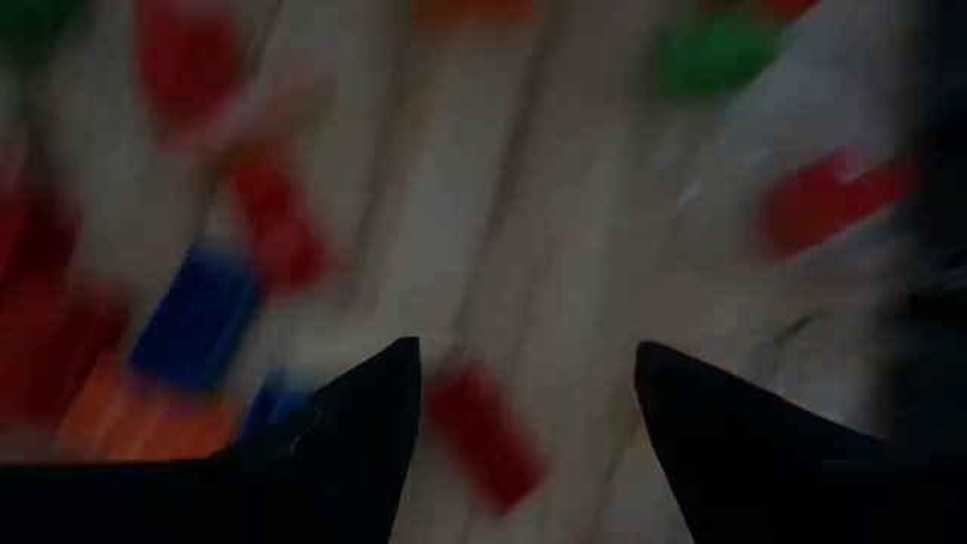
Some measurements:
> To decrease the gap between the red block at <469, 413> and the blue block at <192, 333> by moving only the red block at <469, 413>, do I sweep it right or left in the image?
Left
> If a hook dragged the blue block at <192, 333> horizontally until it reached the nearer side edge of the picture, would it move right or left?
Left
